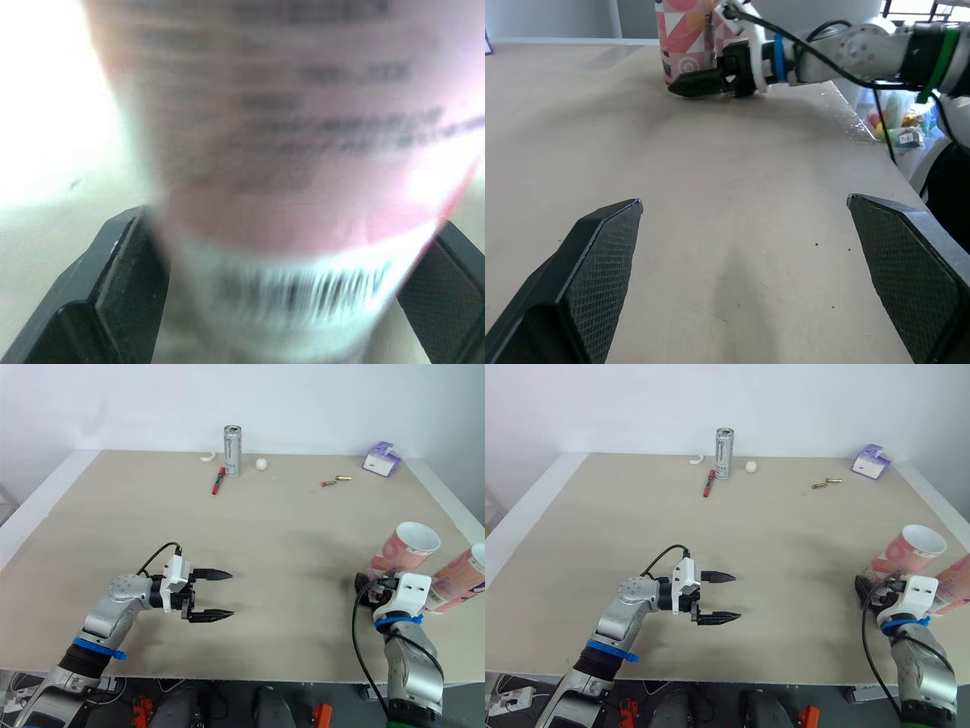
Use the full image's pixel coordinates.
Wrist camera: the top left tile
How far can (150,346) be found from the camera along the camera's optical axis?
0.074 metres

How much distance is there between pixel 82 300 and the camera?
0.183 ft

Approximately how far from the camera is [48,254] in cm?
10.3

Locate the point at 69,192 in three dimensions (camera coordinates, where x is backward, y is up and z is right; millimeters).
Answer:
(-123, -4, -72)

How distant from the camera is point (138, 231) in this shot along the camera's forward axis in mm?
70

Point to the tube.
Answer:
[288, 152]

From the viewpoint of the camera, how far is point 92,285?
0.058 metres

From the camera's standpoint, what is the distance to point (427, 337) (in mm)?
69

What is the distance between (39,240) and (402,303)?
11.9 cm

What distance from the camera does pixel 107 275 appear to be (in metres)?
0.060

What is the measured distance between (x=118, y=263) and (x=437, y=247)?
7.1 centimetres

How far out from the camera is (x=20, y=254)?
103mm

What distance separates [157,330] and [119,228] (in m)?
0.027

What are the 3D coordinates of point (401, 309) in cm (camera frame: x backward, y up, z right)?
(-6.9, -3.0, 3.7)
